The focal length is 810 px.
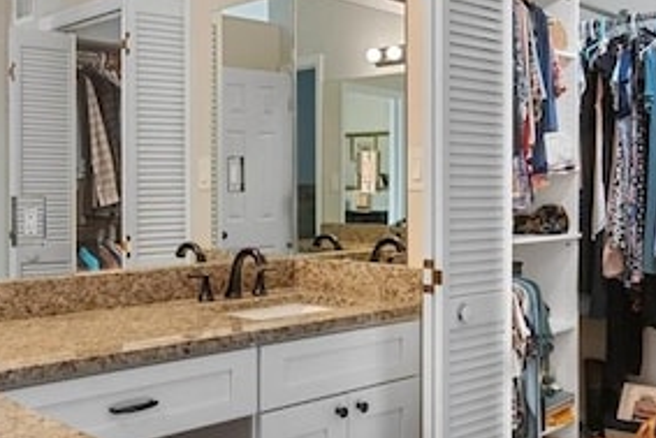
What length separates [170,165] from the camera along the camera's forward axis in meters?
2.55

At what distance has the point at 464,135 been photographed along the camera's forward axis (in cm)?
217

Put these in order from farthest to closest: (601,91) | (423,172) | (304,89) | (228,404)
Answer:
(601,91), (304,89), (423,172), (228,404)

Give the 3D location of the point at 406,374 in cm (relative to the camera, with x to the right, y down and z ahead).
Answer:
(23, 45, 241)

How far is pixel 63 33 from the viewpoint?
7.35 ft

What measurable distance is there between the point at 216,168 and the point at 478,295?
3.18 ft

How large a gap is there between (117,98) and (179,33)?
0.31 metres

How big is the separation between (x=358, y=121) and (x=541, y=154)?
73 centimetres

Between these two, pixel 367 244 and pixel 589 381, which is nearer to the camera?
pixel 367 244

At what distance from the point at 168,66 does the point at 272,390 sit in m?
1.10

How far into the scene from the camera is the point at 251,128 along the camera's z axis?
276 centimetres

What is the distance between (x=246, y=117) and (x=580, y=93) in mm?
1527

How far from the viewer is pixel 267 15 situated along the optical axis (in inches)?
110

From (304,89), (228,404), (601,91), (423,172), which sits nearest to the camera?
(228,404)

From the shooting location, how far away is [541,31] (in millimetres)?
2983

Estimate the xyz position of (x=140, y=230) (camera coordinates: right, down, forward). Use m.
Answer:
(-0.58, 0.03, 2.47)

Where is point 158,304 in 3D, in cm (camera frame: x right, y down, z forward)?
(-51, 26, 246)

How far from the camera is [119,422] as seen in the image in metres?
1.77

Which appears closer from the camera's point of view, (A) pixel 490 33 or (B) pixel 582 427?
(A) pixel 490 33

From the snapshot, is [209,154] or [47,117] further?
[209,154]

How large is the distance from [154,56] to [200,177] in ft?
1.36

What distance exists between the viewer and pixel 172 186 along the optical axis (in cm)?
256

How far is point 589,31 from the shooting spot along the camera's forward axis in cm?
372
